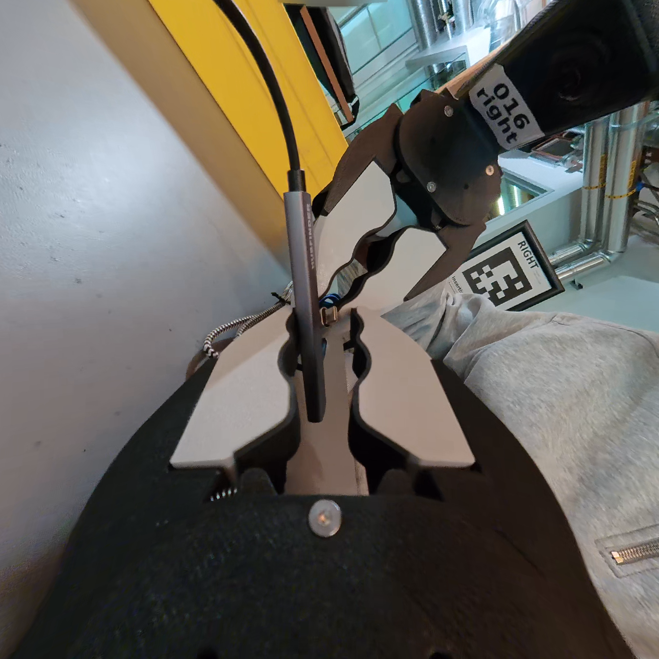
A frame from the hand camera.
> Determine whether point (210, 383) is located at a distance greater than 0.05 m from the camera.
Yes
> Depth reading at point (115, 408) in m? Tell me briefly.
Depth: 0.093 m.
> I want to know how far point (651, 138) is from the camera. (in m) Tell me briefly.
Roughly 1.987 m.
> Next, the distance between point (388, 232) and point (115, 408). (in m) Tell me briefly.
roughly 0.170 m
> Which is closer: point (239, 248), point (558, 105)? Tell me briefly.
Point (558, 105) is in front.
> Depth estimate for point (438, 598), please. (in m) Tell me briefly.
Estimated at 0.041 m.
> What's the distance between point (651, 138) and point (239, 248) in m? Tell me briefly.
~3.250 m
> is point (388, 232) further away than 0.4 m from cam
No
